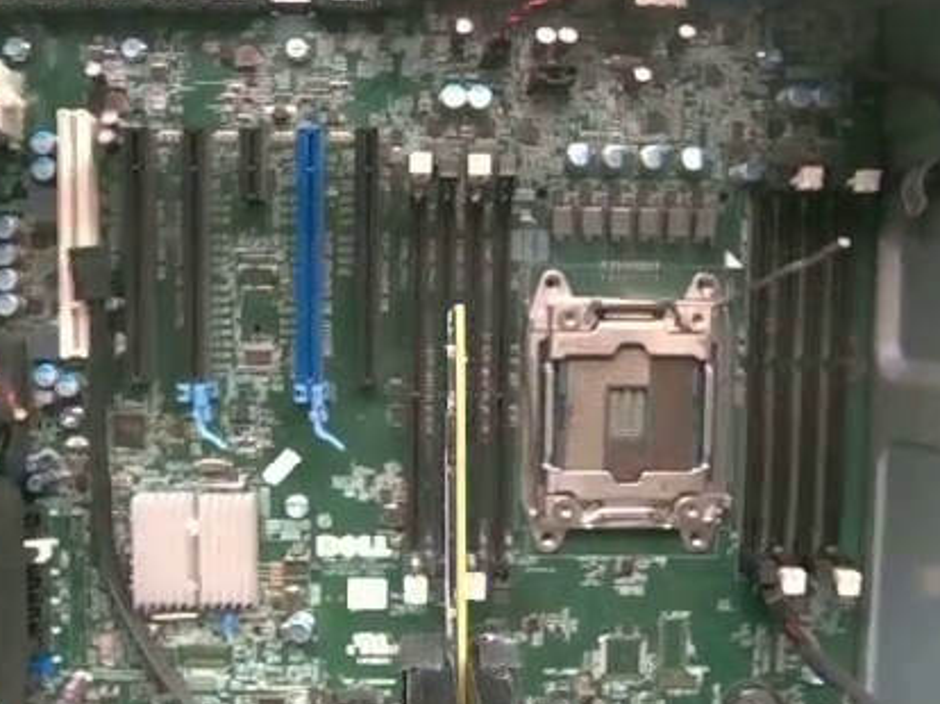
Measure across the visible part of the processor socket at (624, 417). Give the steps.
Actual span: about 8.5 cm
Edges: (623, 297), (626, 527)
Span in pixels = sqrt((626 - 623)^2 + (527 - 297)^2) = 230 px
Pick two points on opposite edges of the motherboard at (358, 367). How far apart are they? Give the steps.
Actual span: about 30.8 cm
Edges: (31, 375), (867, 355)
Span in pixels = sqrt((867 - 31)^2 + (375 - 355)^2) = 836 px
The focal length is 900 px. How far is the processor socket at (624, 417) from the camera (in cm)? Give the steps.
Distance from the camera = focal length * actual span / span in pixels = 900 * 8.5 / 230 = 33.3 cm
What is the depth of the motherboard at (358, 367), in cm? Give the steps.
Distance from the camera = focal length * actual span / span in pixels = 900 * 30.8 / 836 = 33.2 cm
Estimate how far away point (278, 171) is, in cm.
32.7
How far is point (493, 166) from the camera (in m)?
0.32
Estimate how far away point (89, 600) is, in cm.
33.6
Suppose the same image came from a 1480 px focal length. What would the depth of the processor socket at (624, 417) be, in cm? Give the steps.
Distance from the camera = focal length * actual span / span in pixels = 1480 * 8.5 / 230 = 54.7 cm
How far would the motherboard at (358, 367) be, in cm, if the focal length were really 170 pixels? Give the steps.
Distance from the camera = focal length * actual span / span in pixels = 170 * 30.8 / 836 = 6.3 cm
